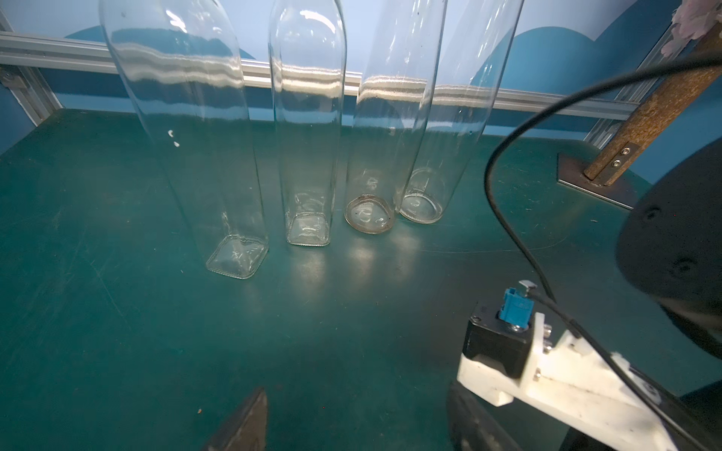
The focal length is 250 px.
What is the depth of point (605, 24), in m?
0.510
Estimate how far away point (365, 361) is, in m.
0.219
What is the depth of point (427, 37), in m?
0.193
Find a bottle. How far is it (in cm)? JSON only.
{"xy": [307, 32], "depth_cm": 15.9}
